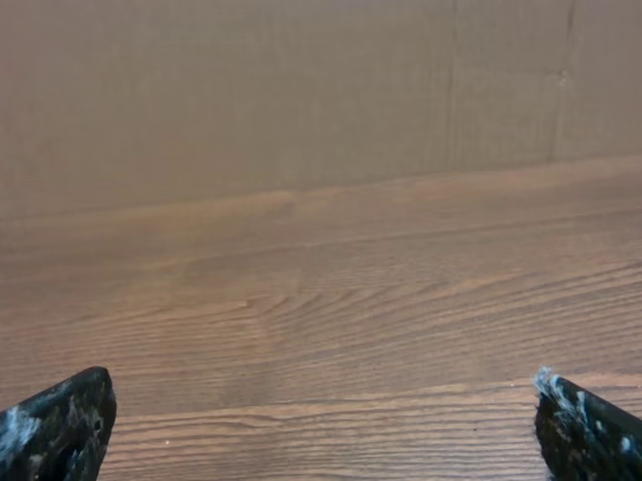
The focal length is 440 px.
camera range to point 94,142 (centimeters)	60.0
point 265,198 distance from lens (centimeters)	60.8
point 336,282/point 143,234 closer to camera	point 336,282
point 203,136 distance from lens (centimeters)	59.6
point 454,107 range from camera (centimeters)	57.5
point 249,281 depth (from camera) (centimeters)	43.8
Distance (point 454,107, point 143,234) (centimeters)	43.8
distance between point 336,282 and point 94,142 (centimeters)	41.2
